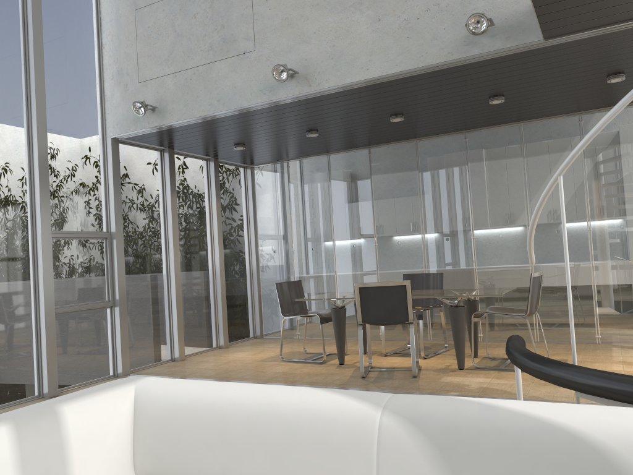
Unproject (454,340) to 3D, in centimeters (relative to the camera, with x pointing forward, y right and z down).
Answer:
(542, 137, 102)

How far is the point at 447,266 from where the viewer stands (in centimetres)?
716

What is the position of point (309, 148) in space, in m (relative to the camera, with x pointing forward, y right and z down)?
(7.50, -0.10, -1.22)

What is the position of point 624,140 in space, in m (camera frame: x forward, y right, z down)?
(6.23, 3.50, -1.11)

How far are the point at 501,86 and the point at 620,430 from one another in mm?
4335

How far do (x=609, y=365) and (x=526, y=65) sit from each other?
2.91 metres

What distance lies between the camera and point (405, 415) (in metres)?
1.70

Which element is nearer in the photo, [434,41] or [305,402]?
[305,402]

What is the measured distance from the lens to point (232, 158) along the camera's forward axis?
25.8 ft

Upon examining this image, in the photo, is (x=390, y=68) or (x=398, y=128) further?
(x=398, y=128)

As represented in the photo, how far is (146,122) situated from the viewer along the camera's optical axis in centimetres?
594

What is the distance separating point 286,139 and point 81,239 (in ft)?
8.76

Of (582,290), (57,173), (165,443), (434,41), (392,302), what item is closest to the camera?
(165,443)

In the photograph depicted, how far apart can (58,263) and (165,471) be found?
13.6ft

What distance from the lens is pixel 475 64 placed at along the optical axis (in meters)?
4.52

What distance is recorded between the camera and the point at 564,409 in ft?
5.09

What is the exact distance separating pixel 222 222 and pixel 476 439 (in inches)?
268

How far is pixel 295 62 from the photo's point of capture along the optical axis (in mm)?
5062

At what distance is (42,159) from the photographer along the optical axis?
541 cm

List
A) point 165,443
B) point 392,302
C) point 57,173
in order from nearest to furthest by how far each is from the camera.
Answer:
1. point 165,443
2. point 392,302
3. point 57,173

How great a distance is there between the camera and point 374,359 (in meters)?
6.25

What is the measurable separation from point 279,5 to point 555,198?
12.8 ft

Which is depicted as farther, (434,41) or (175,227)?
(175,227)
